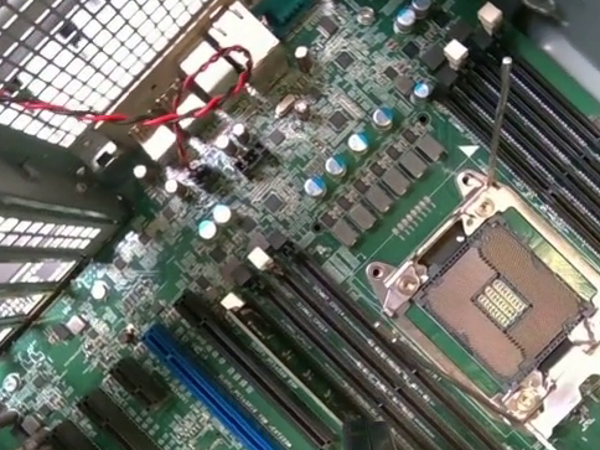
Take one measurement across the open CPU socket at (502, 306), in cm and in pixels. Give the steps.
True size ≈ 6.5 cm
Edge pixels: (461, 348), (568, 242)
Size in pixels = √((568 - 461)² + (348 - 242)²) = 151 px
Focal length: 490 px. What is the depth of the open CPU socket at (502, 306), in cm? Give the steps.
Depth = focal length · true size / size in pixels = 490 · 6.5 / 151 = 21.1 cm
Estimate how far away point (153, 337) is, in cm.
20.9
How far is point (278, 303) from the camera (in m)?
0.21
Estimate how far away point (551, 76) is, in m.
0.21
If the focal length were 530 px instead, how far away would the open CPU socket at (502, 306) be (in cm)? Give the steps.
Depth = focal length · true size / size in pixels = 530 · 6.5 / 151 = 22.8 cm
